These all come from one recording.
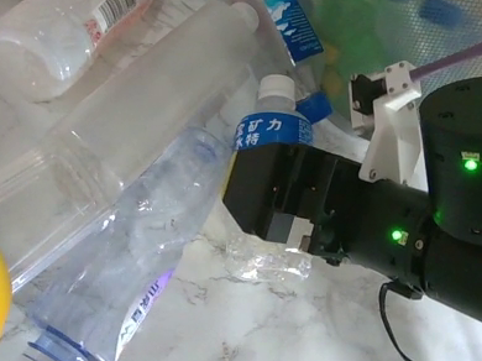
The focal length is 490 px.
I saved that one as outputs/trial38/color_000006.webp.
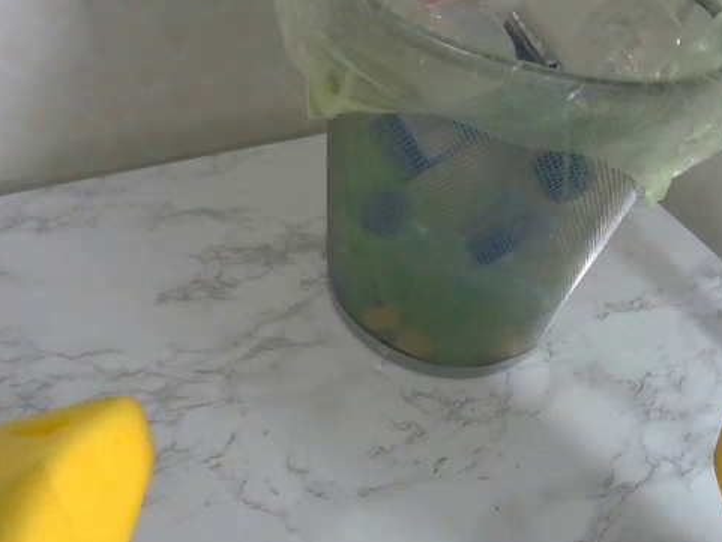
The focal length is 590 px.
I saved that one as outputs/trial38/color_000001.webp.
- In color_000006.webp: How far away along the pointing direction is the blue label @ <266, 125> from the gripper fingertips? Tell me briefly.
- The gripper's remaining advance to be level with the blue label @ <266, 125> is 25.2 centimetres.
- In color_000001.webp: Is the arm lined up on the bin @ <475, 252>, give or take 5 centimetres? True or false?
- false
